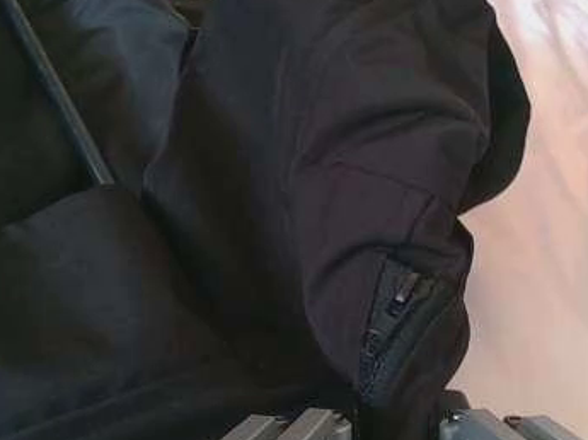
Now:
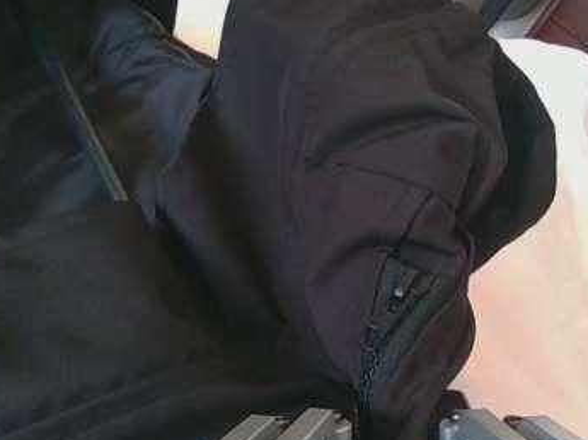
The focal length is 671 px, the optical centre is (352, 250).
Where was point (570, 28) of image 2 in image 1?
out of view
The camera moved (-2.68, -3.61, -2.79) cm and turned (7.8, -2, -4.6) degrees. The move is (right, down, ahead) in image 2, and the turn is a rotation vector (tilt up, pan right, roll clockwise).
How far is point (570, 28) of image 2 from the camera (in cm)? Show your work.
In image 1: out of view, so can't triangulate
Depth by eye ~ 278.9 cm
